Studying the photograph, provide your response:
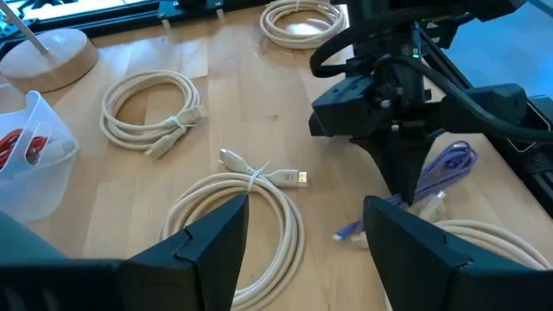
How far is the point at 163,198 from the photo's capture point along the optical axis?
0.322 meters

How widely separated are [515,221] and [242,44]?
0.449m

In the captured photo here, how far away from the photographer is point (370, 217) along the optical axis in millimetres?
99

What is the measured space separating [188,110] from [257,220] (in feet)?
0.588

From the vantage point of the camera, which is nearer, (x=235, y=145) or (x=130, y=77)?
(x=235, y=145)

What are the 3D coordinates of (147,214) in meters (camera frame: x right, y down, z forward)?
(-0.147, 0.063, 0.311)

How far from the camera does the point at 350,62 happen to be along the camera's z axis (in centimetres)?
26.7

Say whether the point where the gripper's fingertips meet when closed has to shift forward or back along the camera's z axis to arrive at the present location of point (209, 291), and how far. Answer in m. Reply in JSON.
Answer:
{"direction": "back", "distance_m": 0.043}

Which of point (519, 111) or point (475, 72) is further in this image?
point (475, 72)

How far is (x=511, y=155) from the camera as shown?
1.001 feet

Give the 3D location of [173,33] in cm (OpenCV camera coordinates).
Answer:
(-20.3, -24.0, 53.3)

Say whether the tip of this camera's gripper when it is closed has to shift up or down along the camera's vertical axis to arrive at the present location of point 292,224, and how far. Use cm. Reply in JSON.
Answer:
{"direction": "down", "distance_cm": 4.7}

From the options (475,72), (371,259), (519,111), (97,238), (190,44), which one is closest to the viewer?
(519,111)

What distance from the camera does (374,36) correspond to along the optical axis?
240 millimetres

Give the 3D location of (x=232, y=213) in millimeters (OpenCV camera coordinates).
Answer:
(-14, 17, 86)

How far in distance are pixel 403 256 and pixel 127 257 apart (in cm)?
29.1

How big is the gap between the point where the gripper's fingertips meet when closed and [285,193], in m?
0.199

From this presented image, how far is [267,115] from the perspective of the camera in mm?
382

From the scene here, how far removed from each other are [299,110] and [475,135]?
0.217m

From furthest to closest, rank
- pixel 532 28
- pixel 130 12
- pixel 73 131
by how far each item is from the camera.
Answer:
pixel 532 28
pixel 130 12
pixel 73 131

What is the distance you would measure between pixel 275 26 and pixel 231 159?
1.003 ft

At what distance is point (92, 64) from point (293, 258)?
0.486m

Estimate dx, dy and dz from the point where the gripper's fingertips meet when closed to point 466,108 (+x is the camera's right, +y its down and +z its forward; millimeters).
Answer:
(123, -54, 87)

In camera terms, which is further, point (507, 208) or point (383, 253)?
point (507, 208)

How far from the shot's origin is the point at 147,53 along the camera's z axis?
50.2 cm

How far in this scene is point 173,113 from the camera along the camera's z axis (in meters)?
0.402

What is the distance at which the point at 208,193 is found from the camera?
0.307 m
